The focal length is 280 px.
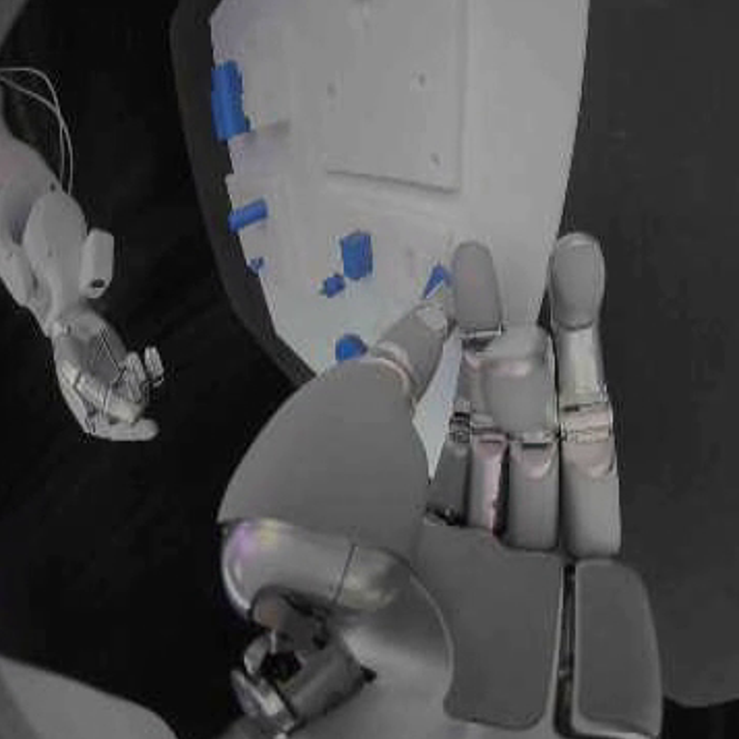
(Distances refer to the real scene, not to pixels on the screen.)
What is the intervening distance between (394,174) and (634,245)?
12.4cm

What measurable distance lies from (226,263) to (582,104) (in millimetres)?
699

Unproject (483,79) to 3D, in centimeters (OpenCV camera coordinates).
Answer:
(4.6, -10.3, 9.0)

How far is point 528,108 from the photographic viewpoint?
0.274 ft

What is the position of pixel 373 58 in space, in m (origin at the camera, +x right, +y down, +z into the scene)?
(-0.003, -0.129, 0.112)

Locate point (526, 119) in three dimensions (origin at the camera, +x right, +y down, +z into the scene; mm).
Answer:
(63, -85, 86)

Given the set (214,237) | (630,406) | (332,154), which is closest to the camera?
(630,406)

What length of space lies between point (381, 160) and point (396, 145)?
0.52 inches

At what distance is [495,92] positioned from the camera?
89 millimetres

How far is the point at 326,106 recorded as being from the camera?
152 millimetres

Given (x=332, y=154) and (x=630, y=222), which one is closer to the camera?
(x=630, y=222)

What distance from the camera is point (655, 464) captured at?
105mm

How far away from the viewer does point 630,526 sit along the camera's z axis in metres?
0.133

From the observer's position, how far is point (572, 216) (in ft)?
0.313

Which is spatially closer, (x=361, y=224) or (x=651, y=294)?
(x=651, y=294)

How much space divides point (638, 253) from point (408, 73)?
0.410 ft

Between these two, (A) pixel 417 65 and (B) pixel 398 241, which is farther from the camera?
(B) pixel 398 241

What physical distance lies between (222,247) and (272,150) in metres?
0.424

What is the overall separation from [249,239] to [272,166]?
12.1cm

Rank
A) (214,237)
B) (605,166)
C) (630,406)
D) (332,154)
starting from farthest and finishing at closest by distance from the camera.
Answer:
(214,237) > (332,154) > (630,406) > (605,166)

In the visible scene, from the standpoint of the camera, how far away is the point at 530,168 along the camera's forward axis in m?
0.096

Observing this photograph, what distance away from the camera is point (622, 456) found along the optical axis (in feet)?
0.400

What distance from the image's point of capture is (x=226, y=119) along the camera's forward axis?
8.33 inches
